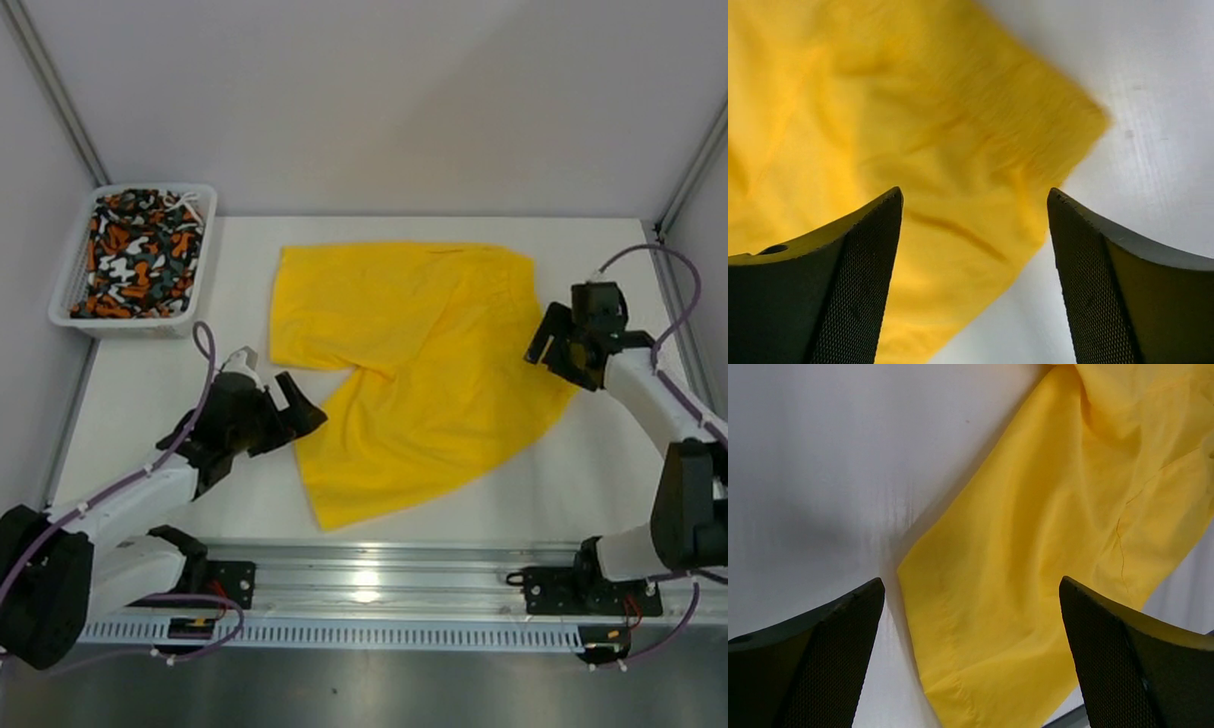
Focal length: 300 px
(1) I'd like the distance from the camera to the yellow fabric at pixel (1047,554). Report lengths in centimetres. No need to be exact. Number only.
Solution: 22
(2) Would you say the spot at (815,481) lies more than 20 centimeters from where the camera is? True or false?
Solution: False
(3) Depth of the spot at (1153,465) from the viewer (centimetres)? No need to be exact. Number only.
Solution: 31
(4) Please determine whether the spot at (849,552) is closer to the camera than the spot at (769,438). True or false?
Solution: False
